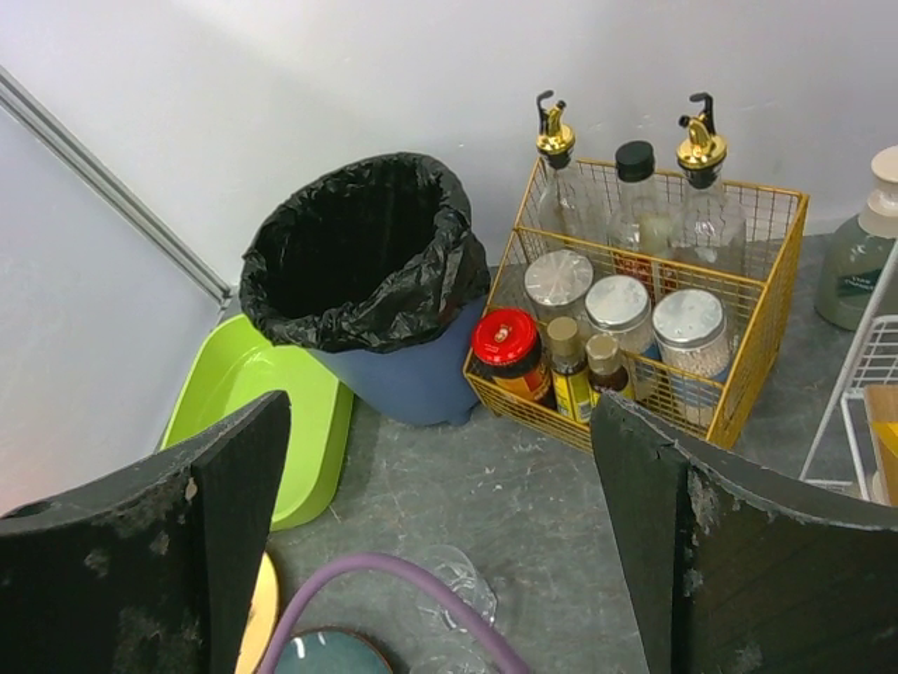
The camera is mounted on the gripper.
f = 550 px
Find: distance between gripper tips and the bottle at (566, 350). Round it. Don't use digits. thirty-seven centimetres
